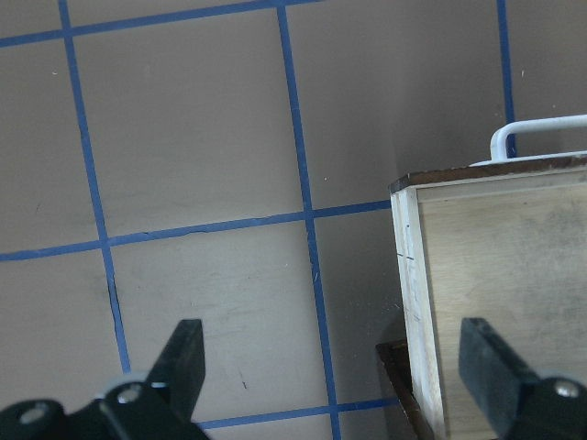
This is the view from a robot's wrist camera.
Operator: If you stretched a string from the surface at (x=411, y=405) straight to the surface at (x=146, y=294), how long would it be (meters)? Tell me briefly.
Robot: Roughly 0.315 meters in a straight line.
Operator: The surface at (x=127, y=298) and the surface at (x=411, y=405): which one is nearer to the camera? Tell me briefly.
Robot: Looks like the surface at (x=411, y=405).
Operator: Tell me if the surface at (x=217, y=337) is farther away than the surface at (x=488, y=204).
Robot: yes
Operator: Give me the direct distance from the surface at (x=66, y=71) to the surface at (x=127, y=298). Report lengths in meters. Tell me briefly.
Robot: About 0.266 meters.
Operator: Distance, the surface at (x=49, y=414) to the surface at (x=488, y=204) (meters)? Answer in a sentence.
Robot: The distance is about 0.371 meters.
Operator: Say which is nearer to the lens: the surface at (x=66, y=71) or the surface at (x=49, y=414). Answer in a sentence.
Robot: It looks like the surface at (x=49, y=414) is nearer.
Operator: What's the distance to the surface at (x=146, y=294) from the camera position (meters)? Answer in a sentence.
Robot: I'd estimate 0.502 meters.
